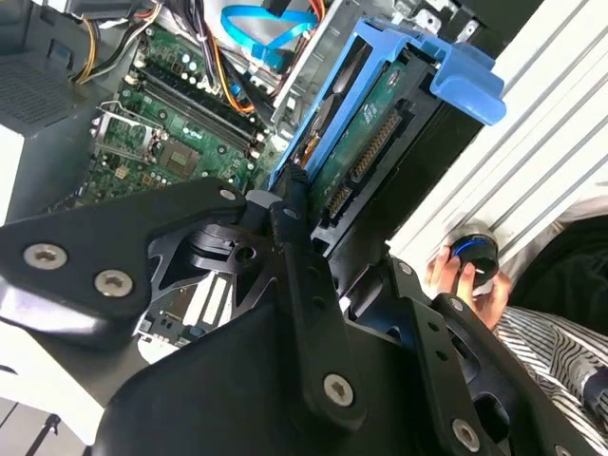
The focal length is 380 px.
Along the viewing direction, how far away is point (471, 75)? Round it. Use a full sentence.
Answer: The z-distance from the camera to point (471, 75) is 4 inches.
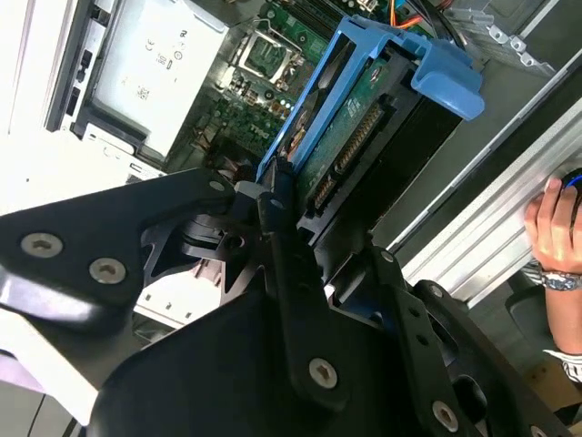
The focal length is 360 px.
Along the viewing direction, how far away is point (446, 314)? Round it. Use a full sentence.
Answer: The z-distance from the camera to point (446, 314) is 4 inches.
